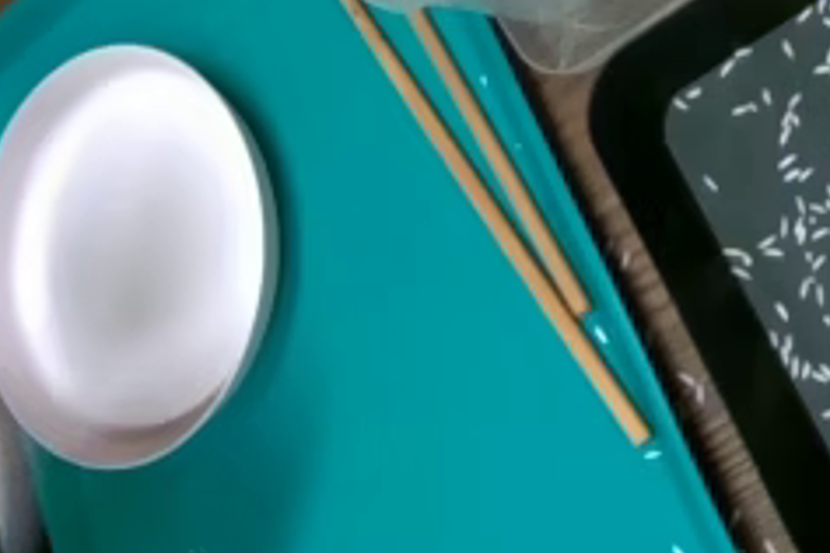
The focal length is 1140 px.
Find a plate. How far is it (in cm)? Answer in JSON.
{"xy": [124, 215], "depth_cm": 52.1}
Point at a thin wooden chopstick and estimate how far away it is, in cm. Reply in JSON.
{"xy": [551, 309], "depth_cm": 41.0}
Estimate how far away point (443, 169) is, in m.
0.44
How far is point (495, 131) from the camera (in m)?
0.43
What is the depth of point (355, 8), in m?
0.47
